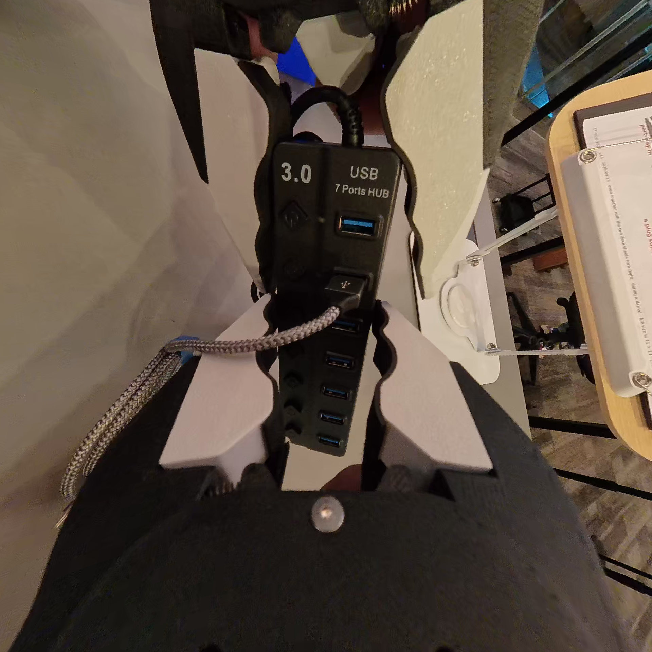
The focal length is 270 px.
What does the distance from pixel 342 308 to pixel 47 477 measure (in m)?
0.216

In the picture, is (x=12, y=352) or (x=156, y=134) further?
(x=156, y=134)

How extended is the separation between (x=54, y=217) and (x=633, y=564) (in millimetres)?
4142

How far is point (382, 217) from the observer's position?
99 mm

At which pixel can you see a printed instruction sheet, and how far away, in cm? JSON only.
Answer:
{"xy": [629, 224], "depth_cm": 23.3}

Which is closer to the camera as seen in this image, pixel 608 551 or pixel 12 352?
pixel 12 352

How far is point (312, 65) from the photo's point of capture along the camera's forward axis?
100 mm

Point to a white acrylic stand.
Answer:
[458, 318]

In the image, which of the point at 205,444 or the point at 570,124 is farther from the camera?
the point at 570,124

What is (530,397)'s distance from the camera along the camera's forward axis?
1.950 metres

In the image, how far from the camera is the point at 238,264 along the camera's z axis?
9.91 inches

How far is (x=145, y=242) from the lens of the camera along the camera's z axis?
0.217 meters

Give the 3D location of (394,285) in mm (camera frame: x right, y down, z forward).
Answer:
(87, -51, 346)

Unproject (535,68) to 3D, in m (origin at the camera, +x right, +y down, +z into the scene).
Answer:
(2.203, -2.703, 2.874)

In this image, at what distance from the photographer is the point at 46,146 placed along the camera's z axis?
7.70 inches

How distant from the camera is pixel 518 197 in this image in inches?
83.24

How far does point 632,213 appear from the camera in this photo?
23.4cm

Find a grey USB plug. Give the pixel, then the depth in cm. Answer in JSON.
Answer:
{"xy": [343, 288], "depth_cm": 10.4}

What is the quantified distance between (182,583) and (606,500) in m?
3.571

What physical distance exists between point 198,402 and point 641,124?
404 millimetres

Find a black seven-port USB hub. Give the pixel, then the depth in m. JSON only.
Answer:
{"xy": [318, 198], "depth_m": 0.101}
